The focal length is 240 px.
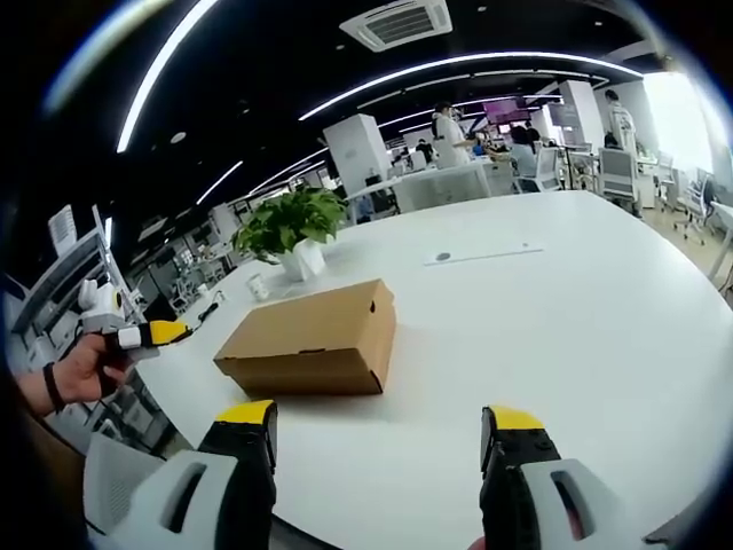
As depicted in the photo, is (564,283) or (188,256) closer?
(564,283)

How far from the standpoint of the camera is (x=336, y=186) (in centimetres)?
563.9

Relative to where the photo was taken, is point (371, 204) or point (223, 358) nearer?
point (223, 358)

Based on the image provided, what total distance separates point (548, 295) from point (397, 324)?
0.27 m

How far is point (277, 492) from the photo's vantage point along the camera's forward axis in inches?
7.87

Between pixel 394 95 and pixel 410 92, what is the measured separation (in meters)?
0.39

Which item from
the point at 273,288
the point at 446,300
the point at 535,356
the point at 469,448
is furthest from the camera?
the point at 273,288

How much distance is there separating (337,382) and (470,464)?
0.630 feet

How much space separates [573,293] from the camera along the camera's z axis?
1.005ft

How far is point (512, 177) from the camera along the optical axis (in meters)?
2.35

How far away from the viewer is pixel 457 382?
27.3 cm

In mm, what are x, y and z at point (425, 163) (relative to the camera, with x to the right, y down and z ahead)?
(1070, -2977, 4790)

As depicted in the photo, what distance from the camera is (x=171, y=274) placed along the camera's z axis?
4416mm

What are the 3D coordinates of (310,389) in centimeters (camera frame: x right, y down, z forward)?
(-9.7, 13.5, 32.2)

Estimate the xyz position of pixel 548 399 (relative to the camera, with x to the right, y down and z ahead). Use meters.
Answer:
(0.186, 0.113, 0.198)

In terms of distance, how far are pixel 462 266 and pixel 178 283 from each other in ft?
18.88

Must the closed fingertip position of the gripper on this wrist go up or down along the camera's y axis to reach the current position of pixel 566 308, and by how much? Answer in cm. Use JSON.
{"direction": "up", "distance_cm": 3.5}

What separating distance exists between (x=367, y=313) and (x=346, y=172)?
5741mm

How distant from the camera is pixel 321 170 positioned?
18.358 ft

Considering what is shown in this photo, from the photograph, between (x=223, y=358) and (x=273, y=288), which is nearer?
(x=223, y=358)

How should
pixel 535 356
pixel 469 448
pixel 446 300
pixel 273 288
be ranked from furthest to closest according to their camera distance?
pixel 273 288 > pixel 446 300 > pixel 535 356 > pixel 469 448

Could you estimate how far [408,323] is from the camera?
410 mm

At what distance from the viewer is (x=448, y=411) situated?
24.2 cm

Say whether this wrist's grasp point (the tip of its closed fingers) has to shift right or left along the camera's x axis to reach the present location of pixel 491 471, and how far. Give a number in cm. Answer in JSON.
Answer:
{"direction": "right", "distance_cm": 3.0}

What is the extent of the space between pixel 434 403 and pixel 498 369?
0.09 metres

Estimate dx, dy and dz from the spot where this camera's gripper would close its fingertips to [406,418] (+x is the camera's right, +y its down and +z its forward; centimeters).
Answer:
(2.1, 8.8, 12.7)

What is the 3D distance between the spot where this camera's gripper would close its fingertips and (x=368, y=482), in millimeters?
156
